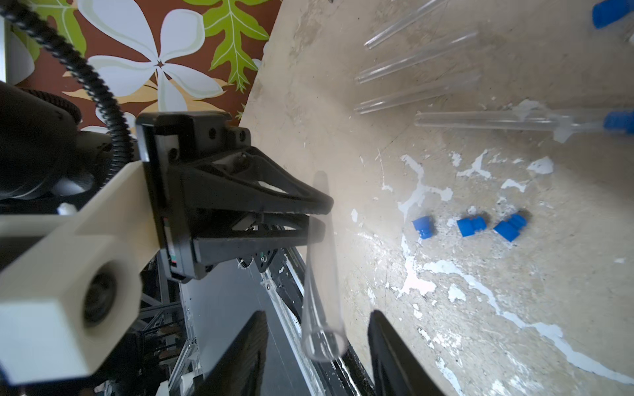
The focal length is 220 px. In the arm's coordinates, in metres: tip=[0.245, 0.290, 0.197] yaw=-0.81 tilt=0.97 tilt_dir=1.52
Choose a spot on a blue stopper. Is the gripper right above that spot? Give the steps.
Blue stopper: at (421, 223)
Going straight down, the gripper lands at: (448, 276)
Offset right in the image ≈ -0.017 m
Offset up in the image ≈ 0.050 m
Image right, in the arm's axes = (cos(yaw), sin(yaw)) = (cos(-0.81), sin(-0.81)) = (0.689, -0.724)
Image up, in the arm's axes = (-sin(yaw), cos(yaw)) = (0.724, 0.689)
Move = offset right · image right + offset up · image up = -0.017 · (0.689, -0.724) + 0.050 · (0.724, 0.689) = (0.024, 0.047) m
New position = tip + move = (0.245, 0.290) + (0.024, 0.047) = (0.269, 0.337) m
Distance to move = √(0.024² + 0.047²) = 0.053 m
Lined up (within 0.02 m)? 0.053 ≥ 0.02, so no
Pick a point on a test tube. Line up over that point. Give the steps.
Test tube: at (414, 14)
Going straight down, the gripper lands at: (448, 276)
Offset right in the image ≈ -0.008 m
Offset up in the image ≈ 0.289 m
Image right, in the arm's axes = (cos(yaw), sin(yaw)) = (cos(-0.81), sin(-0.81)) = (0.689, -0.724)
Image up, in the arm's axes = (-sin(yaw), cos(yaw)) = (0.724, 0.689)
Move = offset right · image right + offset up · image up = -0.008 · (0.689, -0.724) + 0.289 · (0.724, 0.689) = (0.204, 0.205) m
New position = tip + move = (0.245, 0.290) + (0.204, 0.205) = (0.449, 0.495) m
Distance to move = √(0.204² + 0.205²) = 0.289 m
Lined up already (within 0.02 m)? 0.289 ≥ 0.02, so no
